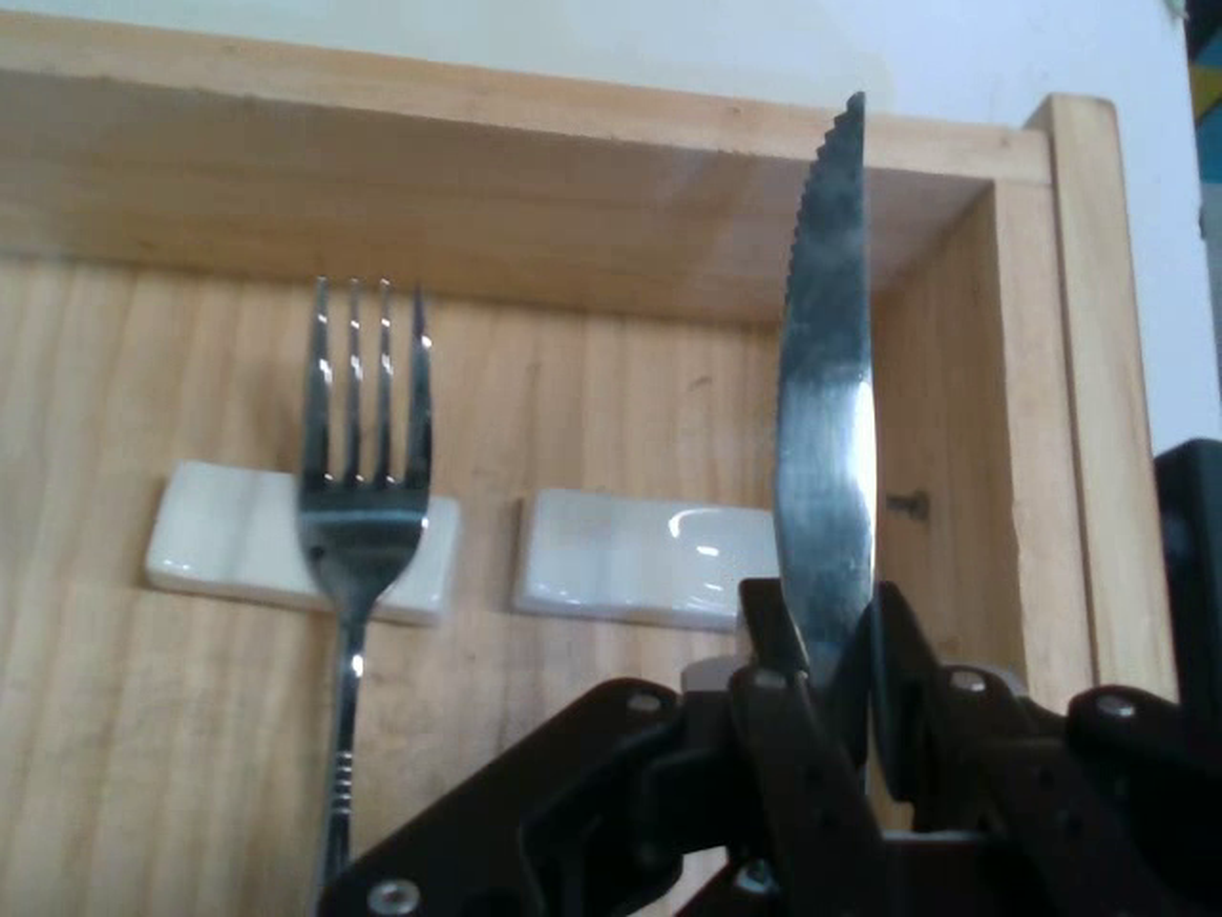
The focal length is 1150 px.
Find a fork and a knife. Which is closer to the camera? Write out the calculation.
Fork: at (361, 554), depth ≈ 28.8 cm
Knife: at (827, 461), depth ≈ 16.9 cm
Compare the depths: 16.9 < 28.8
Closer: knife
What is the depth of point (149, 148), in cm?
27.4
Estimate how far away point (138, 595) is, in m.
0.30
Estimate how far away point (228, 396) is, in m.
0.32
